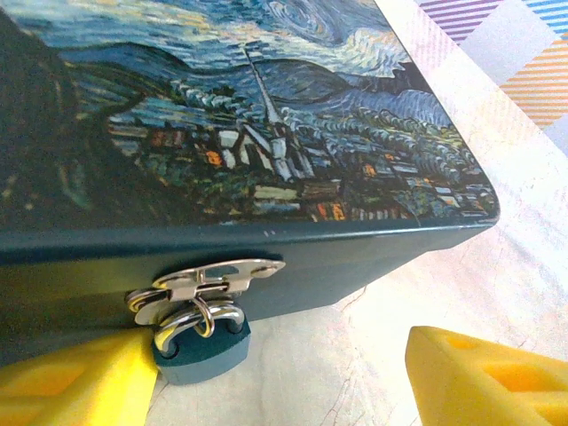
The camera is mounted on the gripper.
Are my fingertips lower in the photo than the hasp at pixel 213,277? yes
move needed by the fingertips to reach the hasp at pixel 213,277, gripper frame left: 1.3 centimeters / up: 3.5 centimeters / back: 1.7 centimeters
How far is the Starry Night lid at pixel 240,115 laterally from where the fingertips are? left: 0.8 centimeters
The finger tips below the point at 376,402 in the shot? no
